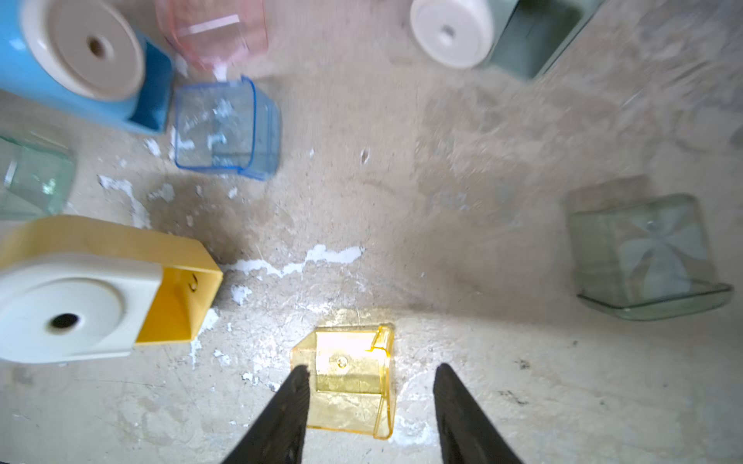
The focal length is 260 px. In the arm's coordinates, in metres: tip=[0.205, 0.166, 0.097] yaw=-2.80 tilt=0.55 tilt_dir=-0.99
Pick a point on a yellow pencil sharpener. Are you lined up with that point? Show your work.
Yellow pencil sharpener: at (100, 257)
Going straight down, the gripper lands at: (388, 321)
Offset right in the image ≈ -0.129 m
Offset up in the image ≈ 0.040 m
Image right, in the arm's axes = (cos(yaw), sin(yaw)) = (cos(-2.80), sin(-2.80)) = (-0.942, -0.335)
Image up, in the arm's axes = (-sin(yaw), cos(yaw)) = (0.335, -0.942)
Move = offset right × image right + offset up × image up = -0.129 × (-0.942, -0.335) + 0.040 × (0.335, -0.942) = (0.135, 0.006) m
Goal = tip + move = (0.205, 0.166) + (0.135, 0.006) = (0.340, 0.172) m
Distance to move = √(0.135² + 0.006²) = 0.135 m
Lined up (within 0.02 m)? 0.135 ≥ 0.02, so no
